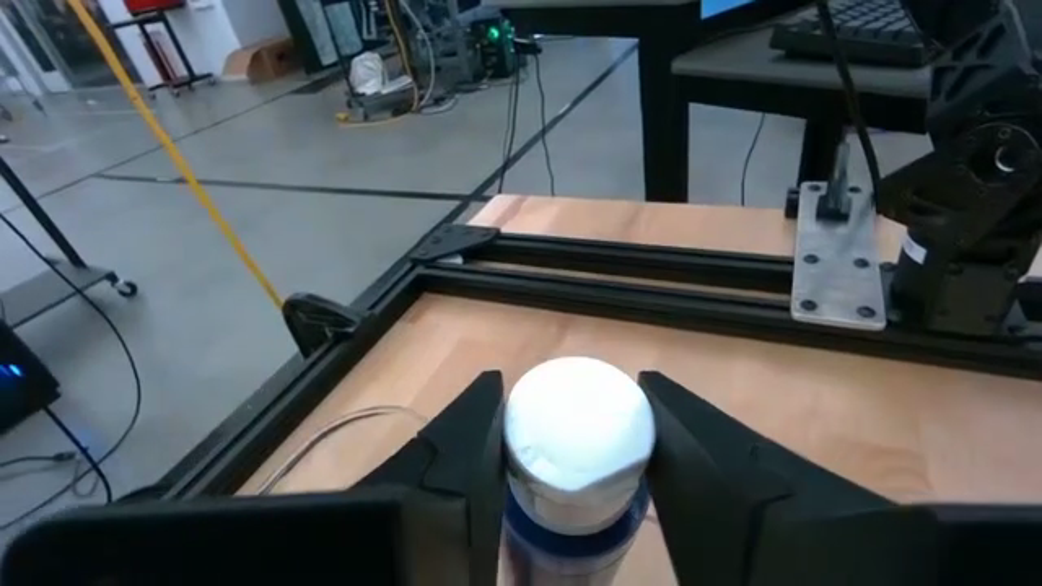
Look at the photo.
What's the camera depth reading for the white cap in centimeters? Digits only. Answer: 8.4
What does the white cap measure across in centimeters? Digits only. Answer: 2.3
